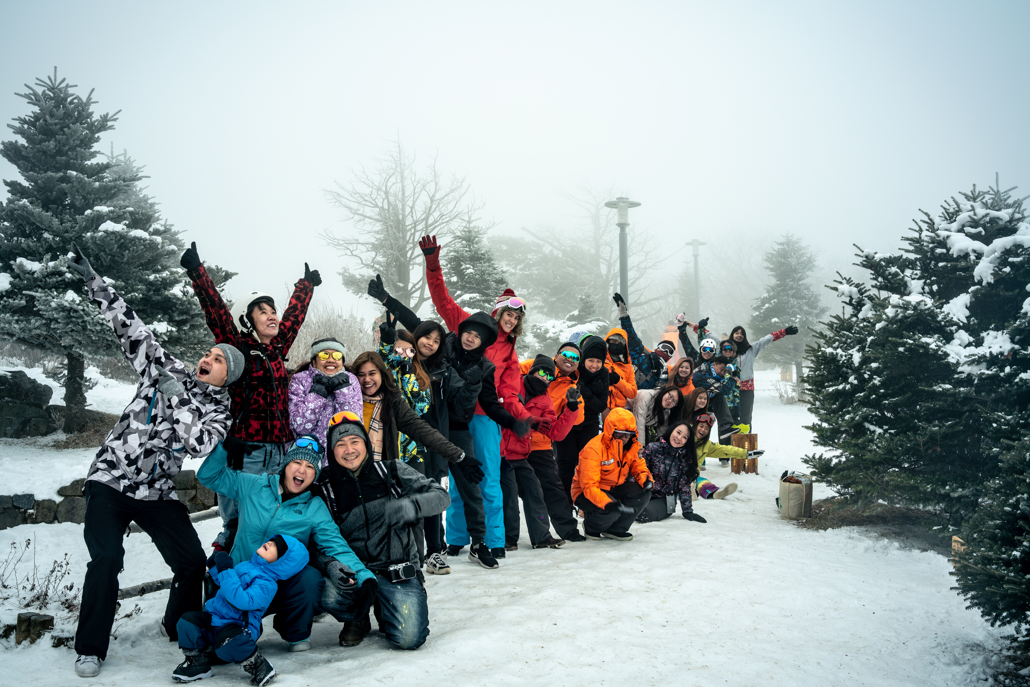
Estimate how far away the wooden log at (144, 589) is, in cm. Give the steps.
Edges: (117, 595), (171, 582)
Physical size ≈ 39.1 cm
Size in pixels = √((171 - 117)² + (595 - 582)²) = 56 px
Focal length ≈ 640 px
Depth = focal length · physical size / size in pixels = 640 · 39.1 / 56 = 446.9 cm
